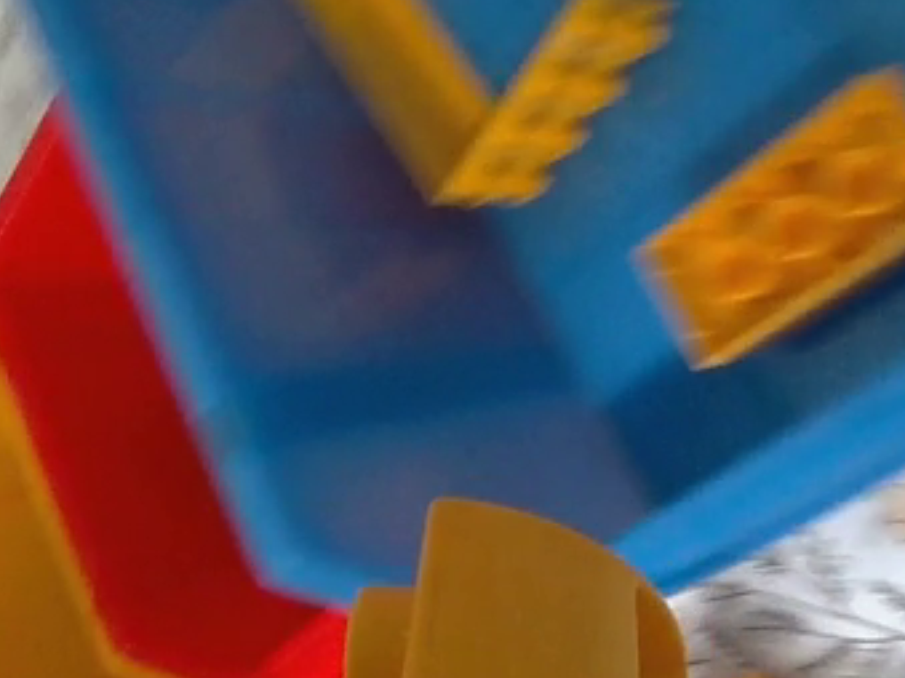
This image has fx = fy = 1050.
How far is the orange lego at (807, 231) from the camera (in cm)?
21.9
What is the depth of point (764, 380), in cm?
24.6
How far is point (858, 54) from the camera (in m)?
0.222
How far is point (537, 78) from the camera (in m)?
0.242
